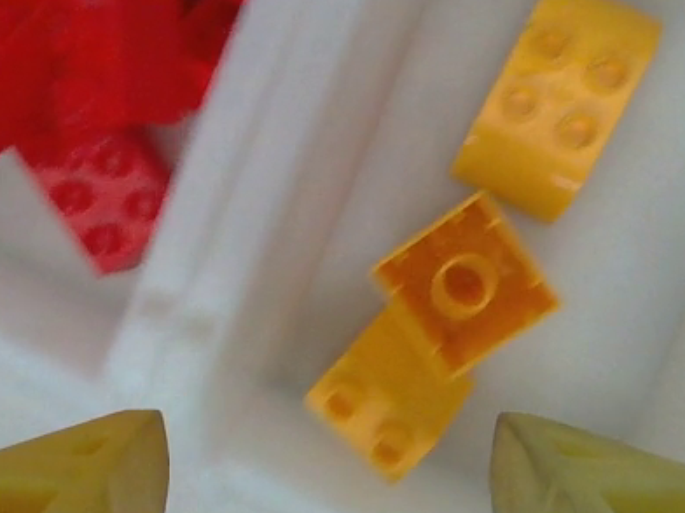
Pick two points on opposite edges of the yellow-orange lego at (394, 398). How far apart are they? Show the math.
Physical size ≈ 3.0 cm
Endpoints: (345, 354), (437, 437)
Size in the image = √((437 − 345)² + (437 − 354)²) = 124 px
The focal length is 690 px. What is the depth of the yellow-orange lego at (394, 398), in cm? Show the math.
Distance = focal length × physical size ÷ size in the image = 690 × 3.0 ÷ 124 = 16.7 cm
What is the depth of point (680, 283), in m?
0.185
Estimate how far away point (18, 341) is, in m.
0.177
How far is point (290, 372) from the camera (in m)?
0.205
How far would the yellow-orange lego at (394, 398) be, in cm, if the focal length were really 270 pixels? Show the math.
Distance = focal length × physical size ÷ size in the image = 270 × 3.0 ÷ 124 = 6.5 cm
